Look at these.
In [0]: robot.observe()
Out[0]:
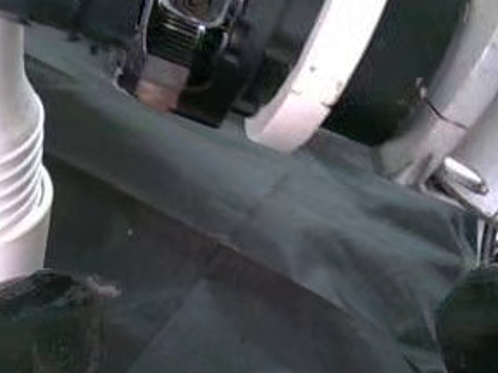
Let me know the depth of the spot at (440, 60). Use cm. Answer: 14.7
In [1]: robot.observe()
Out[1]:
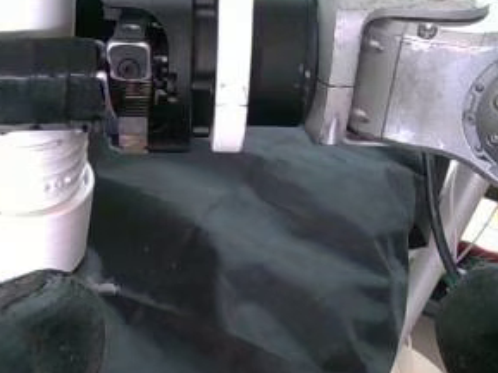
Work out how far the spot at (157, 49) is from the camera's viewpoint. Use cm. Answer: 21.3
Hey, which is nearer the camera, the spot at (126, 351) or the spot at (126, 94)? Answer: spot at (126, 94)
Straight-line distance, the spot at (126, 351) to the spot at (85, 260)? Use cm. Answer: 5.1
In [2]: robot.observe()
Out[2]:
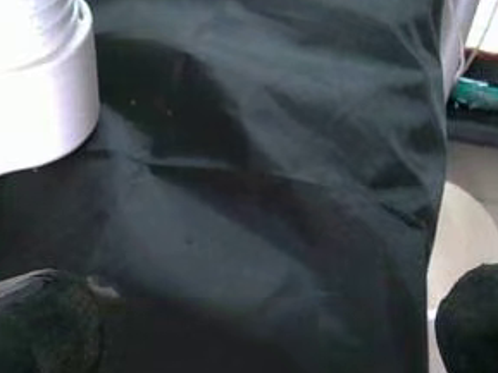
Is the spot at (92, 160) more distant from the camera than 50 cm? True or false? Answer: false
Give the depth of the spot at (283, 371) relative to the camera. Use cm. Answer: 19.0
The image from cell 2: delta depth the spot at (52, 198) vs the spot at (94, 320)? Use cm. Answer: 13.3
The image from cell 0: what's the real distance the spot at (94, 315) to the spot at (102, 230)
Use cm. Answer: 18.5
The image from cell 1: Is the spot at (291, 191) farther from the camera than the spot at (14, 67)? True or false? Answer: true
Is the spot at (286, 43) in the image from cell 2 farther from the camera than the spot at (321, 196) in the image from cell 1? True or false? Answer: false
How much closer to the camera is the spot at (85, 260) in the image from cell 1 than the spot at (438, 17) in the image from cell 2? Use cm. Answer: 5.6
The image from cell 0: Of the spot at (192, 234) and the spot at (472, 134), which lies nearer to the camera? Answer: spot at (472, 134)
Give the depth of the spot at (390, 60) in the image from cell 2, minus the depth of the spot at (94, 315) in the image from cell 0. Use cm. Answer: 20.4
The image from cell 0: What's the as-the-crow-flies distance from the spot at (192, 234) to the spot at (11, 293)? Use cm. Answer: 20.5
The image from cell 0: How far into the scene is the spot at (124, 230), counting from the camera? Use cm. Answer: 27.9
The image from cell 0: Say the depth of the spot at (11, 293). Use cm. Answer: 8.3
